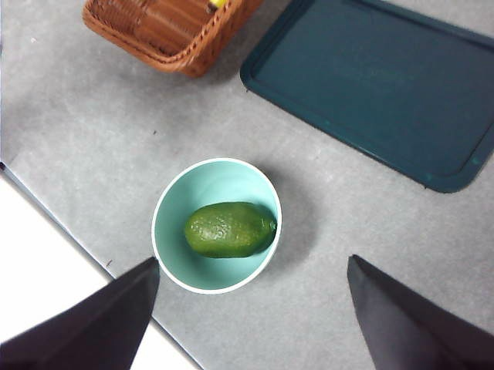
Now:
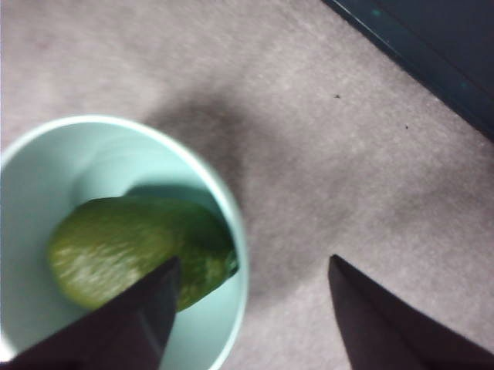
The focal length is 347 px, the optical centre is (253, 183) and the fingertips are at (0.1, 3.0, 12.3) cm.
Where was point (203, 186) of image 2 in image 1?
[256, 201]
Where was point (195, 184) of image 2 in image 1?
[253, 201]
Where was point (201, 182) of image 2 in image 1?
[256, 200]
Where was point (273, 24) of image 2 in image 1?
[285, 133]
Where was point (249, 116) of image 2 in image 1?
[277, 170]
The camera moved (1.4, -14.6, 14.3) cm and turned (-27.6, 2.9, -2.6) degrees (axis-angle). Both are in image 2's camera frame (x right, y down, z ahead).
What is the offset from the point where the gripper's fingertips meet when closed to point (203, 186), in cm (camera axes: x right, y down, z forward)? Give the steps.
Match in image 1: (256, 201)
Lens distortion: small
With the camera's turn undone = (256, 201) rotated by (27.6, -2.9, 2.6) degrees = (241, 24)
Parallax in y = 24 − 186 = -162 px
Pixels from centre = 24 − 183 = -159 px
Depth = (focal length × move down − pixels from centre × move ahead) / parallax = (347 × (-14.6) − (-159) × 14.3) / (-162) = (-5066.2 − (-2273.7)) / (-162) = -2792.5 / (-162) = 17.2 cm
Right of the camera = (x − centre x) × depth / focal length = (203 − 253) × 17.2 / 347 = -2.5 cm
Down from the camera = (y − centre y) × depth / focal length = (186 − 183) × 17.2 / 347 = 0.1 cm
From the fingertips = (right, down, depth) − fingertips = (-2.5, 0.1, 17.2) − (0.1, 3.0, 12.3) = (-2.6, -2.9, 4.9) cm
If I closed now, would that point be between the fingertips? no
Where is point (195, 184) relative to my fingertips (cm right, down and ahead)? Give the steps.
Match in image 1: (253, 201)
Lens distortion: small
With the camera's turn undone = (253, 201) rotated by (27.6, -2.9, 2.6) degrees = (237, 23)
Parallax in y = 23 − 184 = -161 px
Pixels from centre = 23 − 183 = -160 px
Depth = (focal length × move down − pixels from centre × move ahead) / parallax = (347 × (-14.6) − (-160) × 14.3) / (-161) = (-5066.2 − (-2288)) / (-161) = -2778.2 / (-161) = 17.3 cm
Right of the camera = (x − centre x) × depth / focal length = (195 − 253) × 17.3 / 347 = -2.9 cm
Down from the camera = (y − centre y) × depth / focal length = (184 − 183) × 17.3 / 347 = 0.0 cm
From the fingertips = (right, down, depth) − fingertips = (-2.9, 0.0, 17.3) − (0.1, 3.0, 12.3) = (-3.0, -3.0, 5.0) cm
If I closed now, would that point be between the fingertips? no
